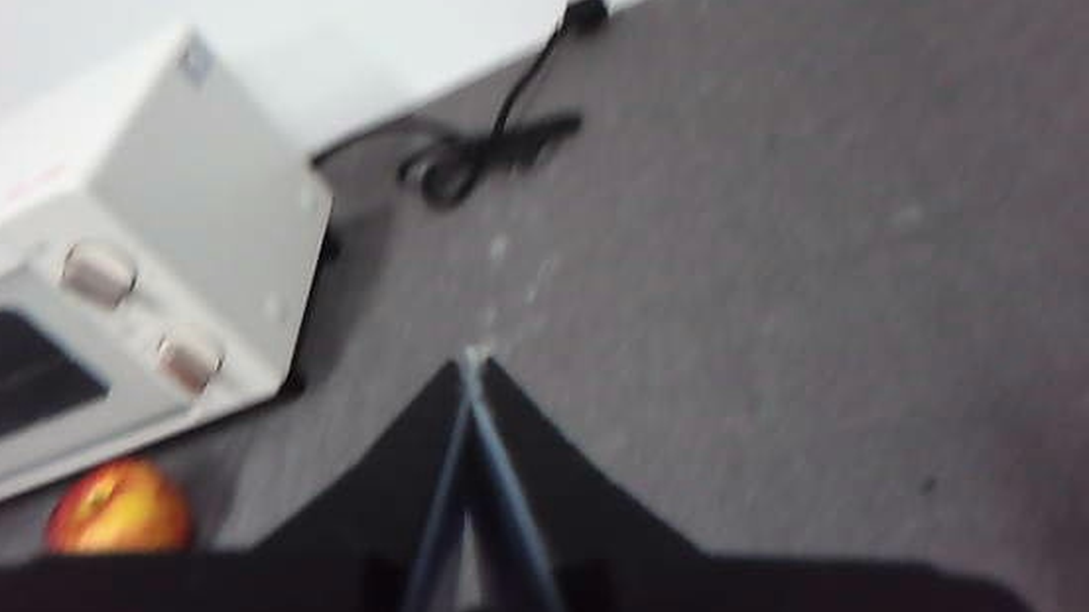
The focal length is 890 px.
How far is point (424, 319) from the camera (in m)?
0.572
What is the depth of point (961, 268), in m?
0.401
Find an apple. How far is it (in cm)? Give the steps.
Pixel: (121, 510)
Edges: (56, 506), (188, 506)
Apparent size = 188 - 56 = 132 px
Physical size ≈ 7.1 cm
Distance = focal length * physical size / apparent size = 890 * 7.1 / 132 = 47.9 cm
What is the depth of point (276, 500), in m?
0.512
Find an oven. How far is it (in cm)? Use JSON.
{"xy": [67, 282], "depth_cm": 47.1}
